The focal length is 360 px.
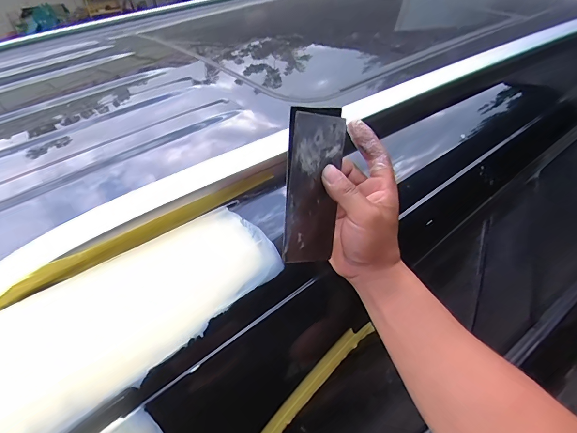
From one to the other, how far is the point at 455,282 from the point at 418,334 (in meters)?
0.256

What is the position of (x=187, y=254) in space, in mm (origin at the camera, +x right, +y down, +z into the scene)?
(-104, 39, 374)

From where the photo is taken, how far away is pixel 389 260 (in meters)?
0.332

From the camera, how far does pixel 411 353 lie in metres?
0.327

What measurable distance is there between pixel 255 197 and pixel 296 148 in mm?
113

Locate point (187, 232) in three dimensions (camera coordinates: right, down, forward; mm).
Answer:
(-107, 17, 386)

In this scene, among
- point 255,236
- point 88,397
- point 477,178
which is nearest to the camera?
point 88,397

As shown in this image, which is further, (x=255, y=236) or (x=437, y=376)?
(x=255, y=236)

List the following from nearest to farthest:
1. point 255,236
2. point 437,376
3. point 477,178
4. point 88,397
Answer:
point 88,397, point 437,376, point 255,236, point 477,178

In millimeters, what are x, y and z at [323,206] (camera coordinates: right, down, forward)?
(33, -10, 342)

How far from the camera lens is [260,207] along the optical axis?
0.393 m

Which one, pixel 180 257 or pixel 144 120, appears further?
pixel 144 120

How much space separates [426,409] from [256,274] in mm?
193

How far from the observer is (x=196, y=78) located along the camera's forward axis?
655 mm

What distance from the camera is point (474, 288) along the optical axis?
0.534 meters

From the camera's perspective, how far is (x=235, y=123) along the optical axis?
618 millimetres

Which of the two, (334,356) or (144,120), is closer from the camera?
(334,356)

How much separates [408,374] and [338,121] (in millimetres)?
241

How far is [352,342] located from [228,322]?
0.223 m

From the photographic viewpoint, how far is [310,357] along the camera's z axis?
0.580 meters

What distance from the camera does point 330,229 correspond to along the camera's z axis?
360 mm

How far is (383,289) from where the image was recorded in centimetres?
33.2

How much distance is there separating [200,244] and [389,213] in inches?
7.58
